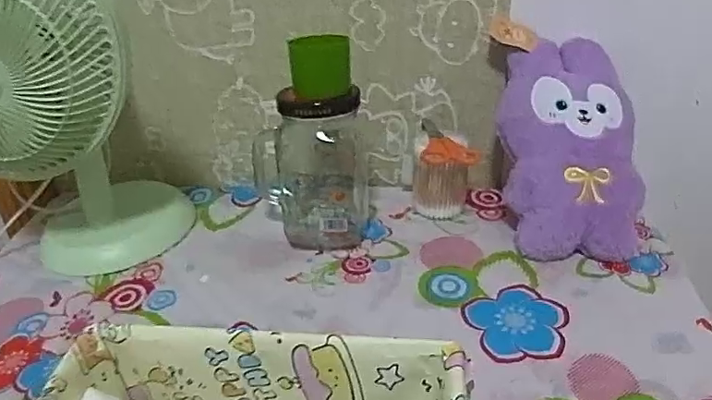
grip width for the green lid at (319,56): 5 centimeters.
